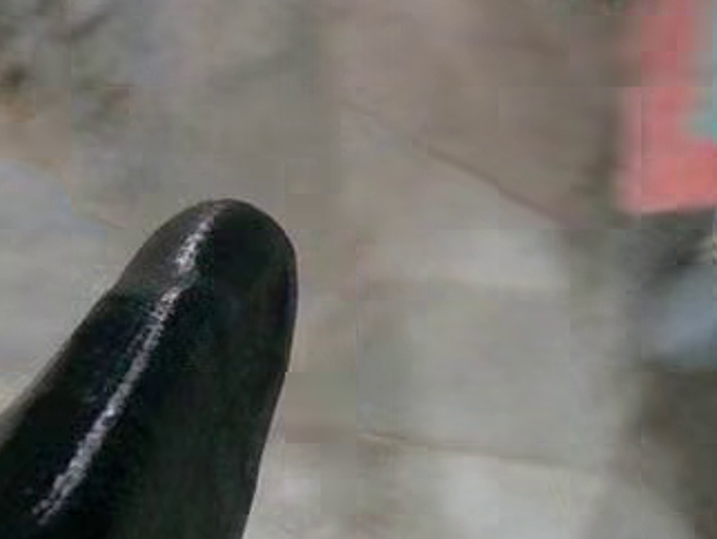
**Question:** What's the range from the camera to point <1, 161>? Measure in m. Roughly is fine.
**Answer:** around 0.83 m

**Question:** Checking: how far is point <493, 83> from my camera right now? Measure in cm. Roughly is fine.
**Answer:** around 81 cm

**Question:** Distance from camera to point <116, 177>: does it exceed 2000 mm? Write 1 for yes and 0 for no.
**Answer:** 0

